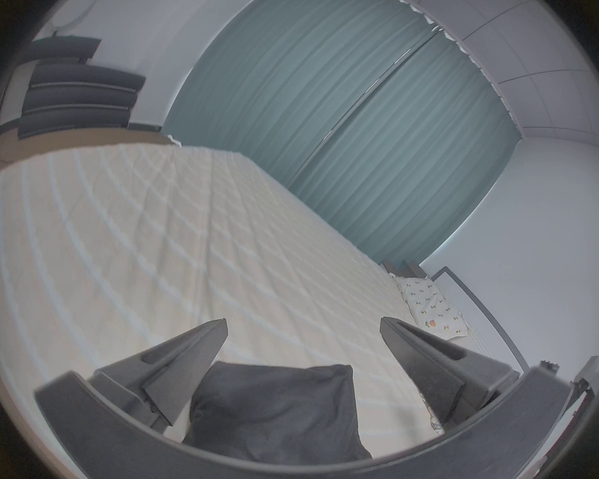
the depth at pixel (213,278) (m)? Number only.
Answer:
0.29
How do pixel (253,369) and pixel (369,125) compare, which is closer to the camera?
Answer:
pixel (253,369)
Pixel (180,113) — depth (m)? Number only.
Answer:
1.30
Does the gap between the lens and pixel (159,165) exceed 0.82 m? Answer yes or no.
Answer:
No.
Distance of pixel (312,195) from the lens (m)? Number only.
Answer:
1.52
